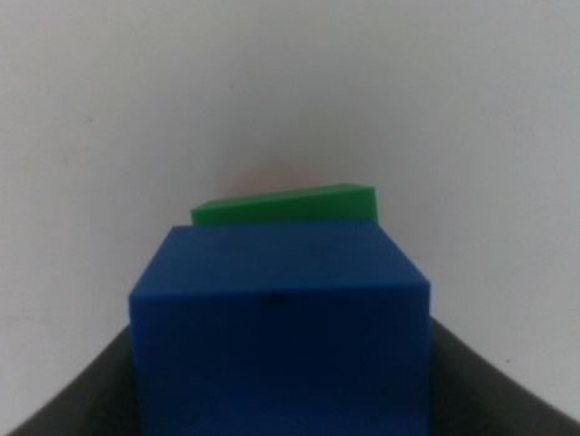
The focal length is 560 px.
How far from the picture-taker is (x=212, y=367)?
105mm

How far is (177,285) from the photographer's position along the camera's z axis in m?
0.111

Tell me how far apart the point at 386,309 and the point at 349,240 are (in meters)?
0.043

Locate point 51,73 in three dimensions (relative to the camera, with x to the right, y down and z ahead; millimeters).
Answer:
(-102, -62, 239)

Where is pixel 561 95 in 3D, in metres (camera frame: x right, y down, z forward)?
(0.124, -0.056, 0.266)

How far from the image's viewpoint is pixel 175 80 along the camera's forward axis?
24.4 cm

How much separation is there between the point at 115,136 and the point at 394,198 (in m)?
0.128

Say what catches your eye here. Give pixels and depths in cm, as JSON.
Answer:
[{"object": "green cube", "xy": [288, 205], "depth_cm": 18.6}, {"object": "blue cube", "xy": [282, 327], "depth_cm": 10.7}]

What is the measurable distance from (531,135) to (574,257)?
0.060 metres

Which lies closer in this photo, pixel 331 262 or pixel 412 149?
pixel 331 262

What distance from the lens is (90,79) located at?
240 mm

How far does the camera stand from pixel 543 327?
26.8 cm

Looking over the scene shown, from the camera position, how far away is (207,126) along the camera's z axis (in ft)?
0.808

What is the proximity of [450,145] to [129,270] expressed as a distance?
0.512 feet

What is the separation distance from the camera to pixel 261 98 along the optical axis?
0.817ft

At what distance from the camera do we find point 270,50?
9.76 inches

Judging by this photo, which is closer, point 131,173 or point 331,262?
point 331,262
